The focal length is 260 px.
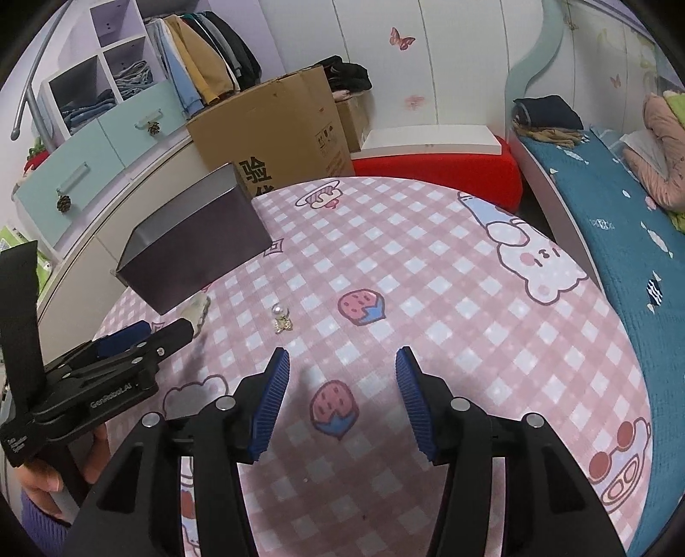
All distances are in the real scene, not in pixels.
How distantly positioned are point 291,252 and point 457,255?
135 mm

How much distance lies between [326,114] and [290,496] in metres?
0.993

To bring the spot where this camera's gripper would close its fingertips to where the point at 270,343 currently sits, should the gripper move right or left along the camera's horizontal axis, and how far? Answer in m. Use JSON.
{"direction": "left", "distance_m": 0.051}

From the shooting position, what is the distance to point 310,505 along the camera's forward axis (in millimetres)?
100

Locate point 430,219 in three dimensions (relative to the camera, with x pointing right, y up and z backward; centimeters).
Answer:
(7.2, 5.6, -20.6)

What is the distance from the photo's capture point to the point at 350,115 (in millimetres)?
958

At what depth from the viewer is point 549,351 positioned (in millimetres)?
115

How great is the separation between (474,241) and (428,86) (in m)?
1.312

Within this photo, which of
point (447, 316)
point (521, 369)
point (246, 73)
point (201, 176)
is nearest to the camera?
point (521, 369)

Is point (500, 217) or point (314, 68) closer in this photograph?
point (500, 217)

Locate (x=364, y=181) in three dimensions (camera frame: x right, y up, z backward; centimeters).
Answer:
(2.3, 11.5, -27.1)

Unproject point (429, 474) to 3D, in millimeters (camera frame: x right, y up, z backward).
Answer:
(41, -89, -98)

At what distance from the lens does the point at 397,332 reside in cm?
15.3

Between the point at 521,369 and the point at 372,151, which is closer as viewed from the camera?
the point at 521,369

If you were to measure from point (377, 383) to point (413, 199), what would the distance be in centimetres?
16.8

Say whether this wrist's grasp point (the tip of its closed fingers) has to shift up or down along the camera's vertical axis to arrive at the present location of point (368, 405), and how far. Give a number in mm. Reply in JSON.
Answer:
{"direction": "down", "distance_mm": 26}

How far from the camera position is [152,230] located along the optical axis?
9.78 inches

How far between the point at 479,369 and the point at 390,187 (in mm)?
193

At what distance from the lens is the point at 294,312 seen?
0.183 m

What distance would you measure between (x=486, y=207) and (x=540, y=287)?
0.300ft

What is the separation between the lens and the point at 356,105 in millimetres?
1025

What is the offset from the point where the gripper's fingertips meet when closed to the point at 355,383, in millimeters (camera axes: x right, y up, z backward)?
(5, -17, -10)

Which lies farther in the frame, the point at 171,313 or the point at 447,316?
the point at 171,313

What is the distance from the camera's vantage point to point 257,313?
191mm

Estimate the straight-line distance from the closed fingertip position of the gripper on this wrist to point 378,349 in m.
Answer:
0.027

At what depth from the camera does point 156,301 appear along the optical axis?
213 mm

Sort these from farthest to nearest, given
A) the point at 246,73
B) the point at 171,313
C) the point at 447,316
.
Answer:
the point at 246,73, the point at 171,313, the point at 447,316
